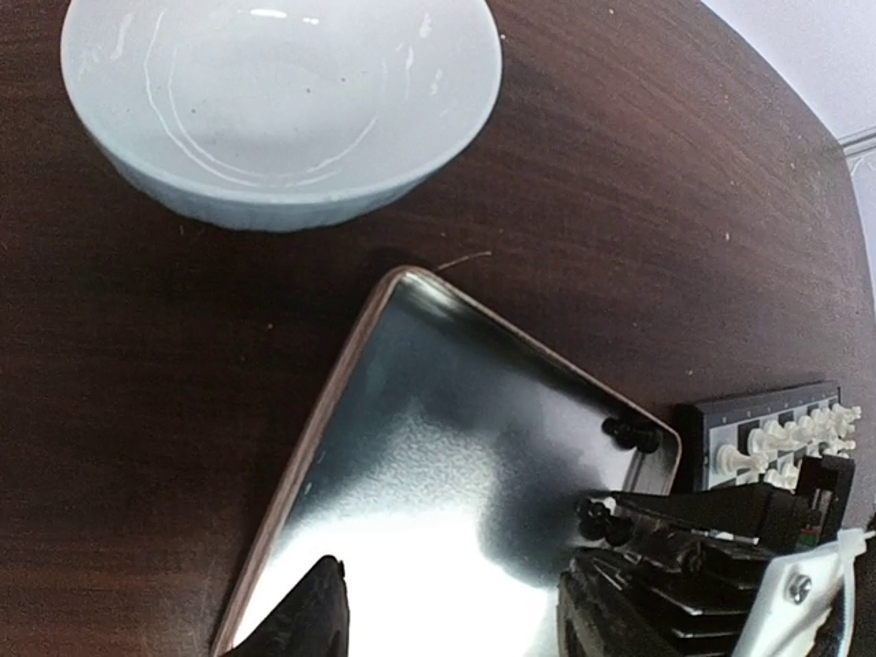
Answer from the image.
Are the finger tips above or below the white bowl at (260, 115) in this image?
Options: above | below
below
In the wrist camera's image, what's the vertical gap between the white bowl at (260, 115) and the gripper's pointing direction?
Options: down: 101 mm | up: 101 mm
up: 101 mm
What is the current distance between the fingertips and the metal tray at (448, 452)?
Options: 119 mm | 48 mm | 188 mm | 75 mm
75 mm
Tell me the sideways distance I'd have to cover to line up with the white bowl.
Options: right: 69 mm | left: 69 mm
left: 69 mm
